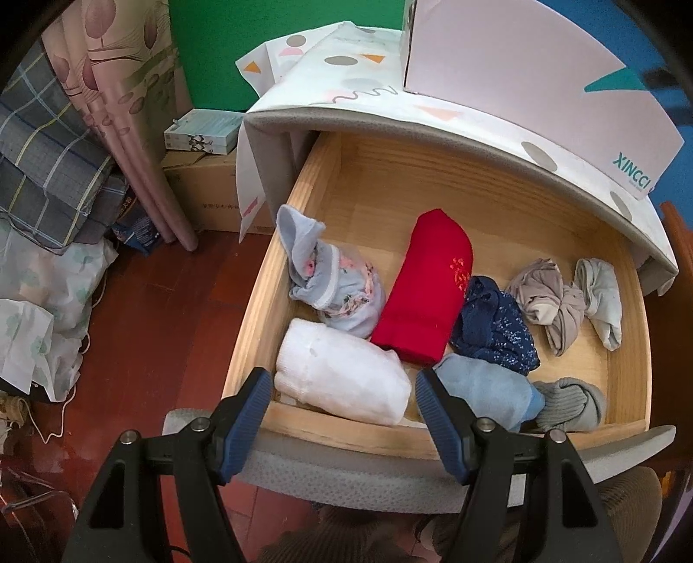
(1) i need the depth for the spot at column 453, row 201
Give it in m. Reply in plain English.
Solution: In this image, the depth of the spot at column 453, row 201 is roughly 0.279 m.
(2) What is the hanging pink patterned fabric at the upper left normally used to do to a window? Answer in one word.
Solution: Cover
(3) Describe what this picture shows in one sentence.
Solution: A two-jawed black gripper is held over an open wooden drawer containing rolled and bunched cloth items in white, red, blue and grey, with a red-brown floor and a patterned curtain to the left.
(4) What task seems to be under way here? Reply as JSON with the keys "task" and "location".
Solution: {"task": "picking up or arranging rolled and folded cloth items", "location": "open wooden drawer"}
